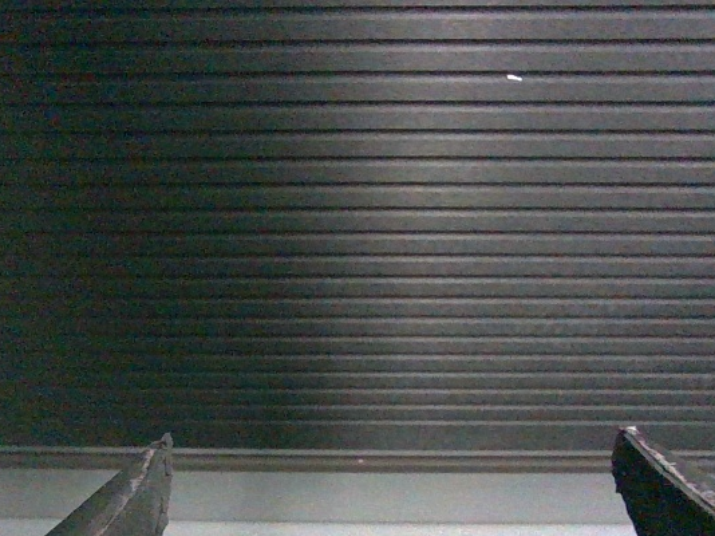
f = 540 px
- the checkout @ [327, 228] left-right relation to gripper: Left
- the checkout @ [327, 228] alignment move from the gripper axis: Left by 2.4 cm, down by 9.1 cm
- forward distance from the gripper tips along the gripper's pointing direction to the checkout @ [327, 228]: 38.7 cm
